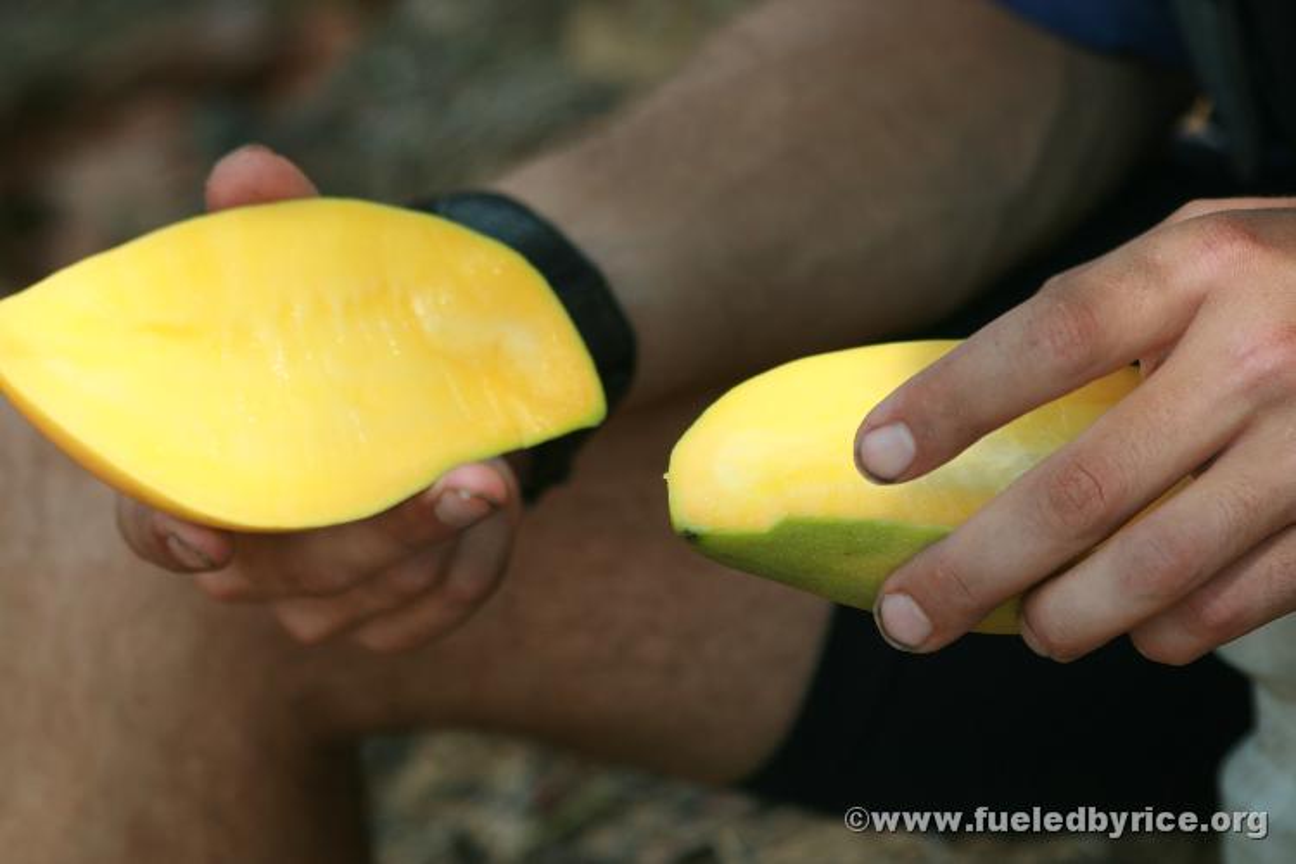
(1) The large mango slice at pixel (816, 488): how wide?
Solution: 0.055 m
